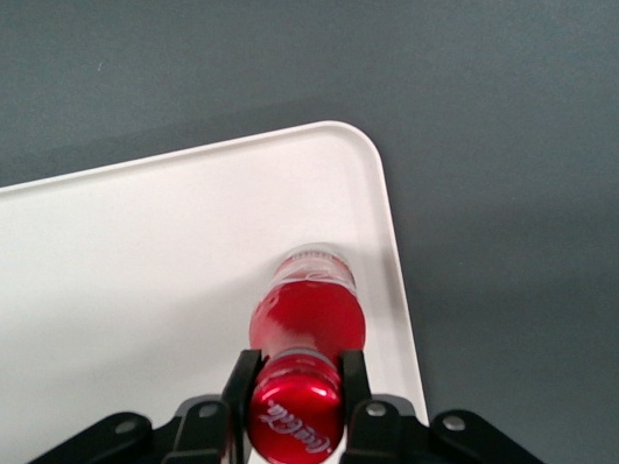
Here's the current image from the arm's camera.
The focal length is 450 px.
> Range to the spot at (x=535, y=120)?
298 millimeters
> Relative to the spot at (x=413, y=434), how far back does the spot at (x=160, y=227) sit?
204 millimeters
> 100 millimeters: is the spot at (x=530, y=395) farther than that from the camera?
yes
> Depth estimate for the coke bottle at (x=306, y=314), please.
172 millimeters
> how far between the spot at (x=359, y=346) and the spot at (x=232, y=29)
221 millimeters
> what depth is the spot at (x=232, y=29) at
291 millimeters
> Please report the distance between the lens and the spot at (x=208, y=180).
304 millimeters
